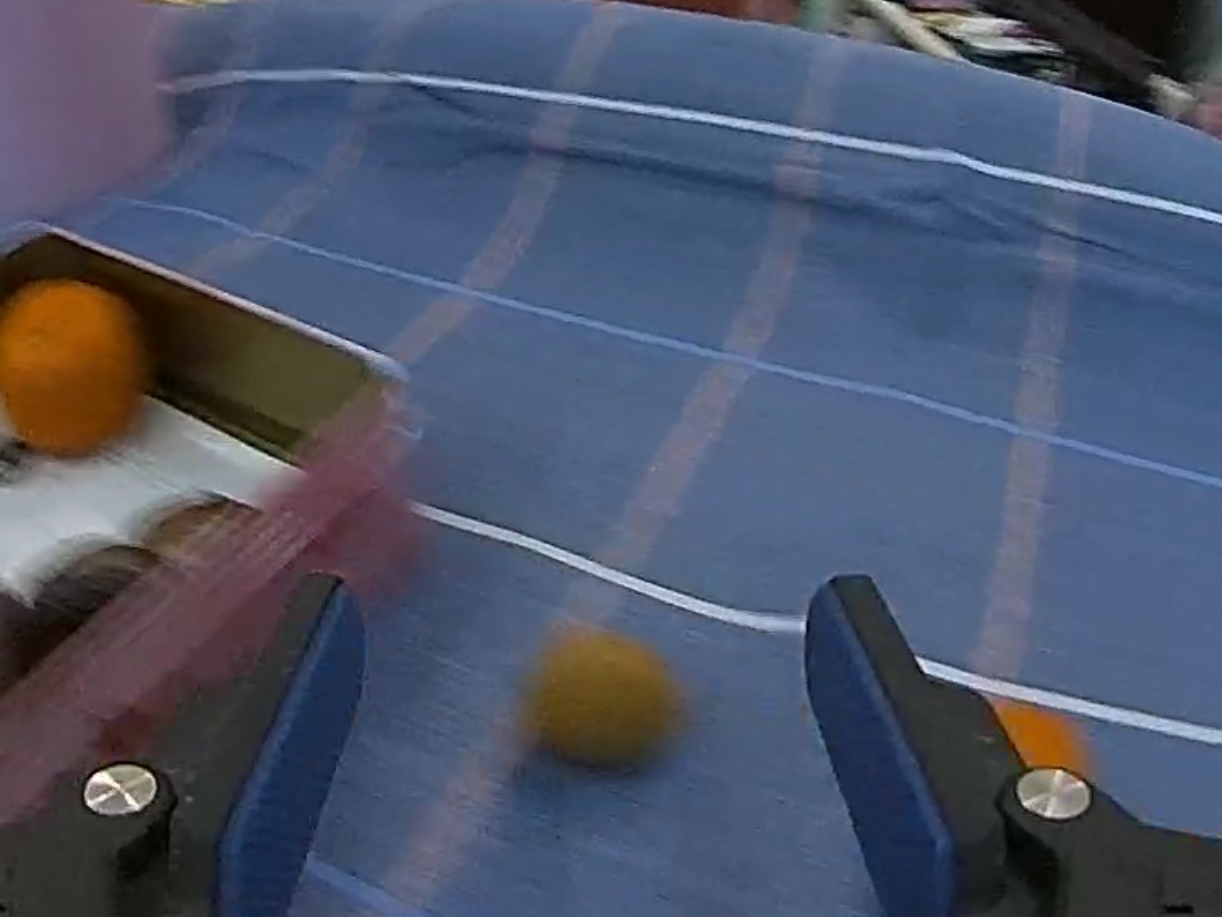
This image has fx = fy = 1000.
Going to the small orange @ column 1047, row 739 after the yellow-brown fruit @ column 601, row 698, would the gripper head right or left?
Right
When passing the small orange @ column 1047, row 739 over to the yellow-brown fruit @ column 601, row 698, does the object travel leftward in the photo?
Yes
